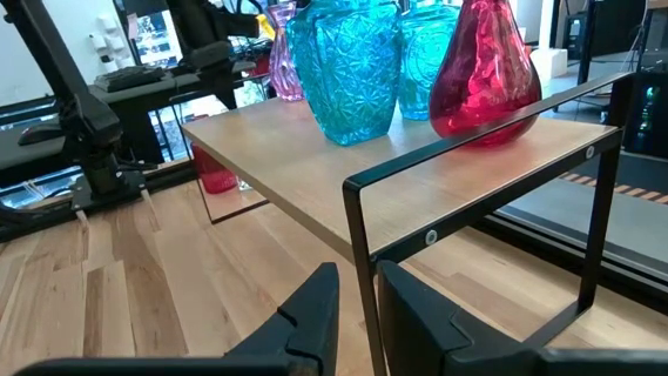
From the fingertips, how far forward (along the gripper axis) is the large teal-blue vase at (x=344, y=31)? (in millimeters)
186 millimeters along the approach axis.
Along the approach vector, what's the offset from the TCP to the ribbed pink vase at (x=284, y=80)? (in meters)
About 0.41 meters, forward only.
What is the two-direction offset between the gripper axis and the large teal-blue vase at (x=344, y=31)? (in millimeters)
Move 4 millimeters to the right and 80 millimeters up.
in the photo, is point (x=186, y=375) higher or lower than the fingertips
Point (x=186, y=375) is lower in the photo.
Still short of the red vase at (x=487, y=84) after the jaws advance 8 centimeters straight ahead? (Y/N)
Y
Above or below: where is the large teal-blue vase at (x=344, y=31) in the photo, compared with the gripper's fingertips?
In the photo, the large teal-blue vase at (x=344, y=31) is above the gripper's fingertips.
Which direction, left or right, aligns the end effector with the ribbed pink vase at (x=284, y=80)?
Left, I think.
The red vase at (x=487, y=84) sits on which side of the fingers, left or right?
Looks like right.
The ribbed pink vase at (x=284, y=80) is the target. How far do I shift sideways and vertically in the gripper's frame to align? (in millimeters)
To center the ribbed pink vase at (x=284, y=80) on the tool axis, the gripper moves 59 millimeters to the left and 42 millimeters up.
